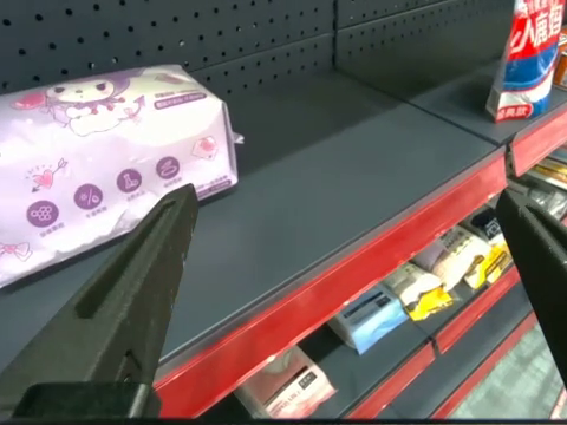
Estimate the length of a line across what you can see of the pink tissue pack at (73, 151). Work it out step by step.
Physical span ≈ 12.2 cm
Edge pixels: (46, 87), (111, 237)
Span in pixels = √((111 − 46)² + (237 − 87)²) = 163 px
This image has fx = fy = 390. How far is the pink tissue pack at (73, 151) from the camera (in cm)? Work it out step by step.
Distance from the camera = focal length × physical span / span in pixels = 390 × 12.2 / 163 = 29.2 cm
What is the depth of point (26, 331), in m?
0.278
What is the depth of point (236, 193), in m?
0.385
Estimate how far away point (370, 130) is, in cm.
47.0
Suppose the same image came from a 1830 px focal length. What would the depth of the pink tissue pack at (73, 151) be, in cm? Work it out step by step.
Distance from the camera = focal length × physical span / span in pixels = 1830 × 12.2 / 163 = 137.0 cm
